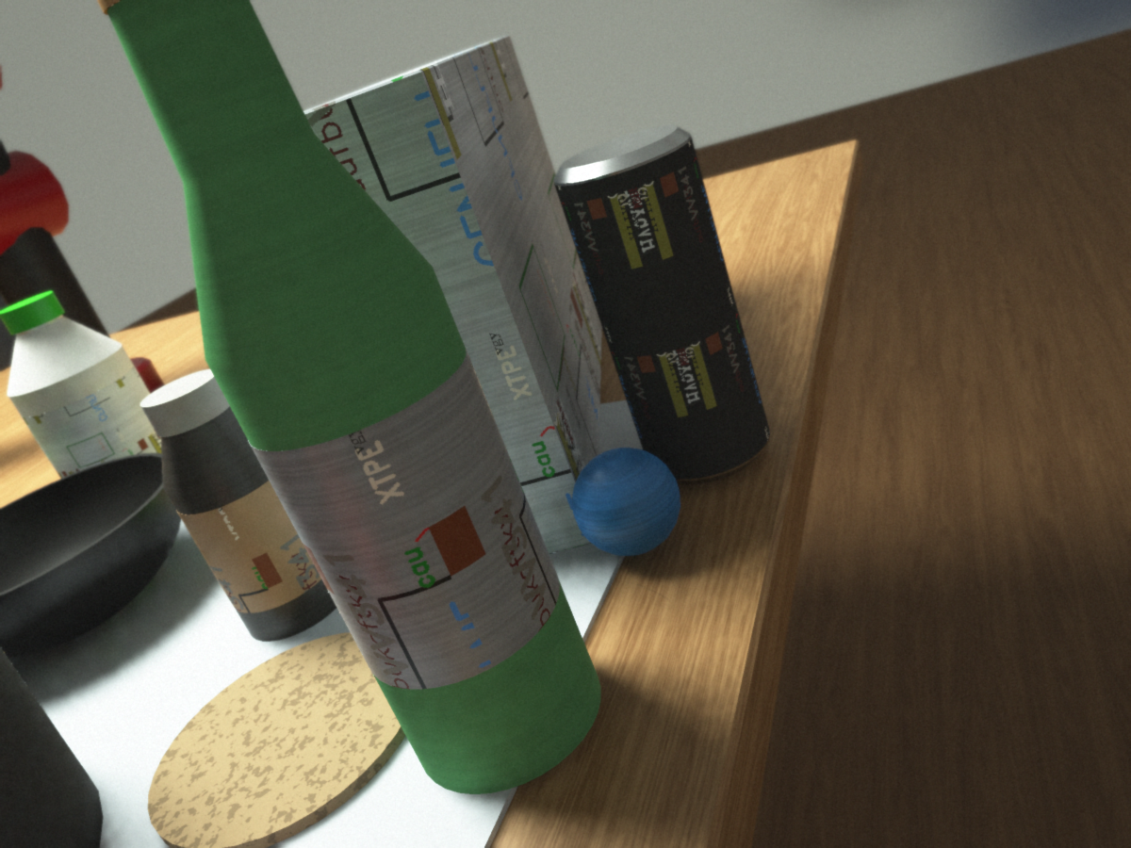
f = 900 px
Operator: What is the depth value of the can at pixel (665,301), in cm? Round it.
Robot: 33
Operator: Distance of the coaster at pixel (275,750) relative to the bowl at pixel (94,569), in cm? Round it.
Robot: 15
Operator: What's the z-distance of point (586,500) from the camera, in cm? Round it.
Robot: 32
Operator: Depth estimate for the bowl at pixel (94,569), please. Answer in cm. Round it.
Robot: 39
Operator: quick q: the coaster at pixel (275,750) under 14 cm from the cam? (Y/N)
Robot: N
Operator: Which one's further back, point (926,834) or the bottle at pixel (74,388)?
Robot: point (926,834)
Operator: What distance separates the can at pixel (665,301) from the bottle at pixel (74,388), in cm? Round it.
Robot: 35
